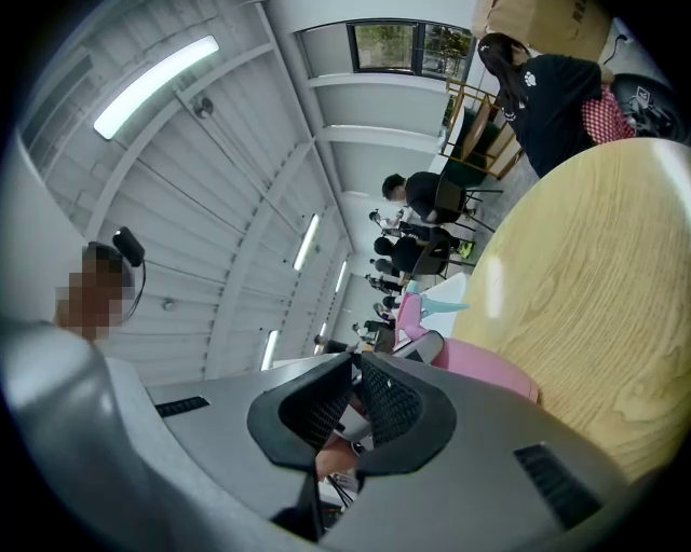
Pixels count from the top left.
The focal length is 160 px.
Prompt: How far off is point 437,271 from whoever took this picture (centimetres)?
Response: around 154.0 centimetres

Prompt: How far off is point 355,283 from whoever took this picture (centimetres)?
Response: around 392.4 centimetres

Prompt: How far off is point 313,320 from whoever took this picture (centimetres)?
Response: around 384.0 centimetres

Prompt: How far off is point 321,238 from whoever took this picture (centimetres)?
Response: around 360.6 centimetres

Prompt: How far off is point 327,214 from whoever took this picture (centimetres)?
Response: around 364.8 centimetres

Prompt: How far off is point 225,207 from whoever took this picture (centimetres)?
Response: around 150.1 centimetres

